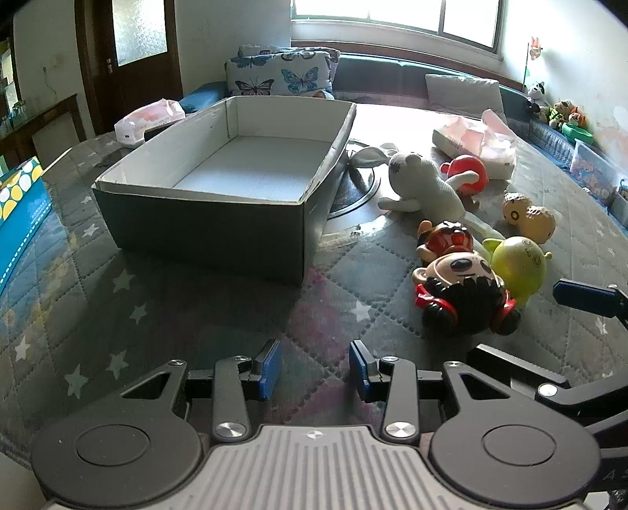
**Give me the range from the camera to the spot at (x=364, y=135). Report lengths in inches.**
16.8 in

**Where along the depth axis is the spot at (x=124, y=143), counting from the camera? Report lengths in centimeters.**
41.2 cm

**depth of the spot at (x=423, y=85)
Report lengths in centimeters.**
157.2 cm

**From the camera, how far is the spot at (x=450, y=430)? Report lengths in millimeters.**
57 mm

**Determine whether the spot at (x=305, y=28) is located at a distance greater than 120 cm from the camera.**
yes

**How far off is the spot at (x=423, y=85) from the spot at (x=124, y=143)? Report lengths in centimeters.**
189.9 cm

